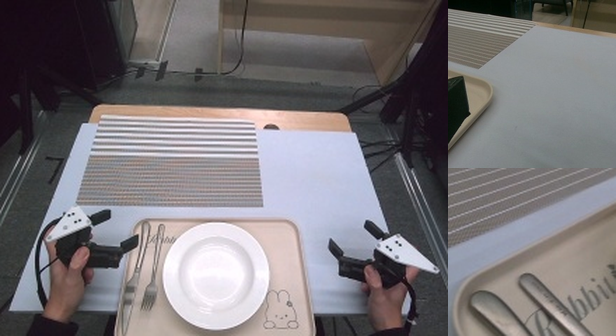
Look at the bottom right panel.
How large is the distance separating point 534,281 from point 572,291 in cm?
2.6

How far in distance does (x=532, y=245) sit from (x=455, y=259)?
5.3cm

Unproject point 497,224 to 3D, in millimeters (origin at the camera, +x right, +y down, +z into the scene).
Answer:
(-28, -22, 240)

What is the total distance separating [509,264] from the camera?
200 mm

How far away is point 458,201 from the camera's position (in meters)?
0.248

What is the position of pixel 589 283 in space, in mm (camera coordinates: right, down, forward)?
(39, 22, 215)

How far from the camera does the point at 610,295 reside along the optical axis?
213mm

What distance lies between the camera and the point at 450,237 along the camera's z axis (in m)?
0.218

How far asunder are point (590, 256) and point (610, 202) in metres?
0.066

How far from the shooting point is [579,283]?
0.213 meters

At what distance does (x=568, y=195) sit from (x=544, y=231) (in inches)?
2.47

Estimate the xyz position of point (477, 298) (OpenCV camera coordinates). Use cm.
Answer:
(-3.2, 2.7, 17.7)

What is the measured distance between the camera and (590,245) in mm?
244

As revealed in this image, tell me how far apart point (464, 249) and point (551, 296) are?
0.068 meters

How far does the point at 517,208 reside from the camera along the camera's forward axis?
0.261 m

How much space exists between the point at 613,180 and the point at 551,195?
0.286ft

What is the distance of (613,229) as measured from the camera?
10.45 inches

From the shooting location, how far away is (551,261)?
0.221 meters
